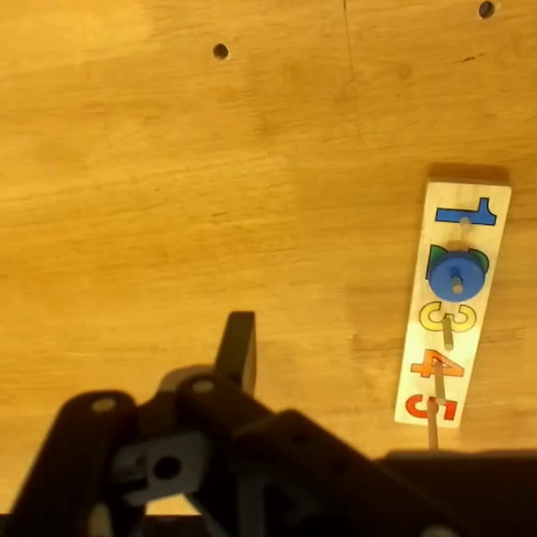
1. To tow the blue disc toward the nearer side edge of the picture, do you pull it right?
Yes.
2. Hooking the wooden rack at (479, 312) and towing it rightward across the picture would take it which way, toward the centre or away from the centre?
Away from the centre.
